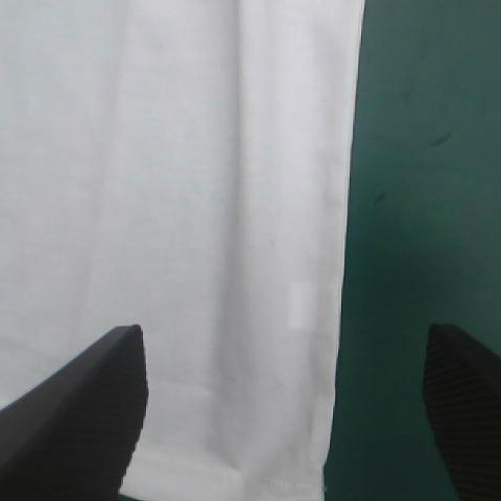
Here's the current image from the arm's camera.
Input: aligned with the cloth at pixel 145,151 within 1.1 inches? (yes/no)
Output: No.
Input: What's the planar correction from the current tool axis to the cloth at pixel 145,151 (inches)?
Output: 2.3 inches left, then 1.0 inches up.
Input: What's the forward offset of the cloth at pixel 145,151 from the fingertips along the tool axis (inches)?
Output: 4.6 inches.
